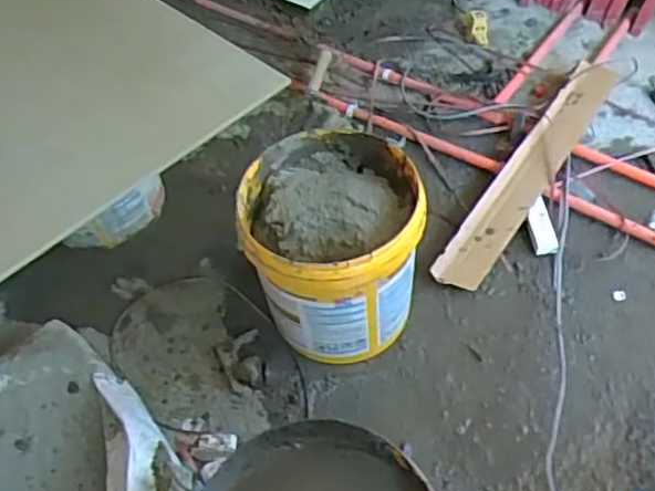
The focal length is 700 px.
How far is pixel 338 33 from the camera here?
2.074 m

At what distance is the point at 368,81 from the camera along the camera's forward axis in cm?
191.0

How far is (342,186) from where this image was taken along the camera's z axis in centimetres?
122.4

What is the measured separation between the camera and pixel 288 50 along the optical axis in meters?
2.013

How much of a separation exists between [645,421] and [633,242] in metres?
0.415

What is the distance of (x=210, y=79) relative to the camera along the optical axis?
1377mm

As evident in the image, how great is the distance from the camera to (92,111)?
1281 mm

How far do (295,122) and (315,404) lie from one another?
0.811m

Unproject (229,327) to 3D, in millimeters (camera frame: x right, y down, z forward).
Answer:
(-199, 167, 1416)

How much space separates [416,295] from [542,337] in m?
0.258

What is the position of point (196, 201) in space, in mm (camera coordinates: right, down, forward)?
(-314, -105, 1667)

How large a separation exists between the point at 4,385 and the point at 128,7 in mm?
749

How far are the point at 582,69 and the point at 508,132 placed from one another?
0.889ft

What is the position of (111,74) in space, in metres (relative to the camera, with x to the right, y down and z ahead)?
(-0.411, -0.325, 1.321)

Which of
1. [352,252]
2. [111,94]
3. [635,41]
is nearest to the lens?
[352,252]

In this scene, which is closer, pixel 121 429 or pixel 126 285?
pixel 121 429

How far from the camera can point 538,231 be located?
4.872ft

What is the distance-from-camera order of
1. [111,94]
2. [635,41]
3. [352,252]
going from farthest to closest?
[635,41], [111,94], [352,252]

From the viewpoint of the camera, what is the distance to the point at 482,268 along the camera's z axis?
1452 millimetres

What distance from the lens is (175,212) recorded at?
1631mm

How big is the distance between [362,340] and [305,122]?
0.739m

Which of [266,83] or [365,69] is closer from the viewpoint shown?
[266,83]
